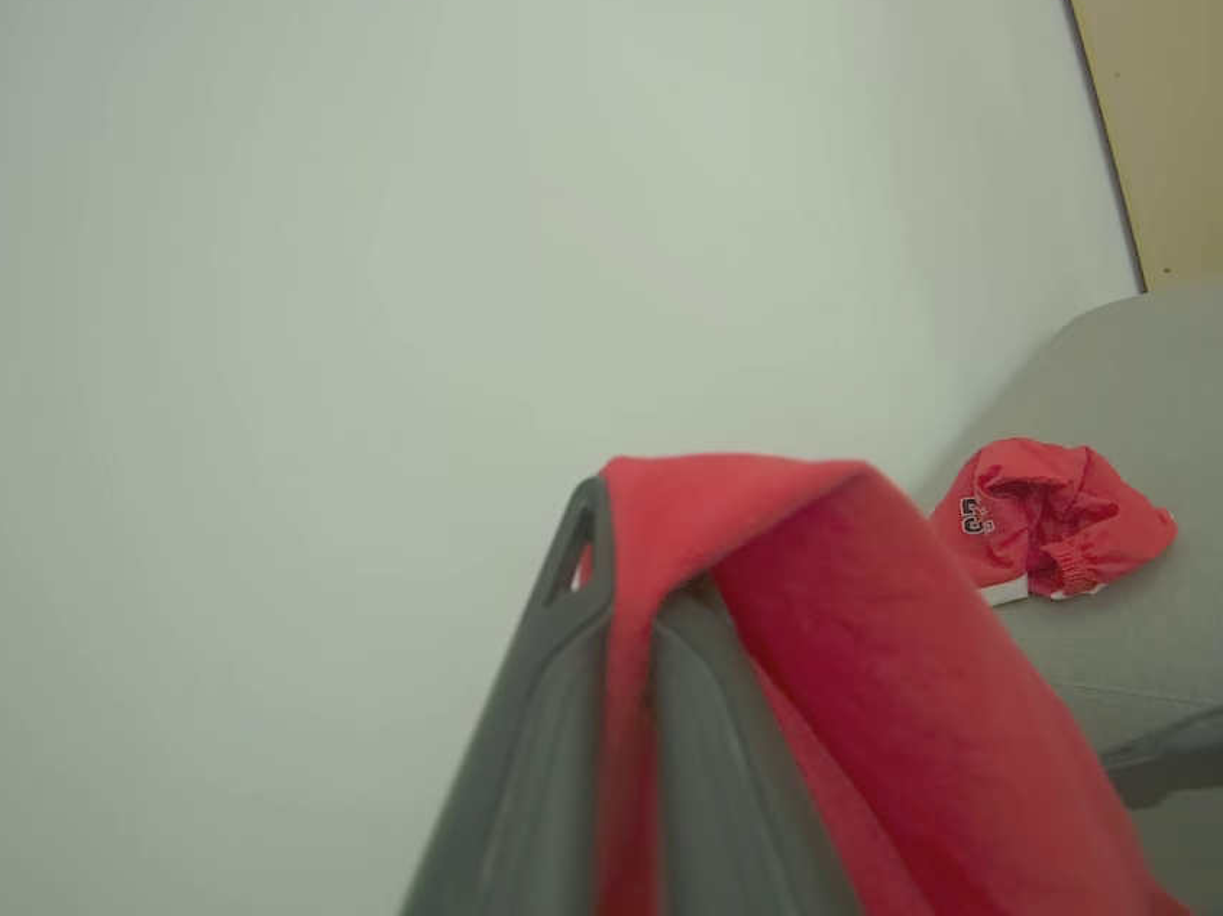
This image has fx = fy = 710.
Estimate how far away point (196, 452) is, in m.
0.426
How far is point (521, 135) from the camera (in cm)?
60.2
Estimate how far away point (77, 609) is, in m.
0.380
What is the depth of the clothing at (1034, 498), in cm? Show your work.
Real size ~ 13.5 cm
Opposite edges: (992, 443), (1100, 586)
Apparent size = sqrt((1100 - 992)**2 + (586 - 443)**2) = 179 px
Distance = focal length * real size / apparent size = 710 * 13.5 / 179 = 53.5 cm
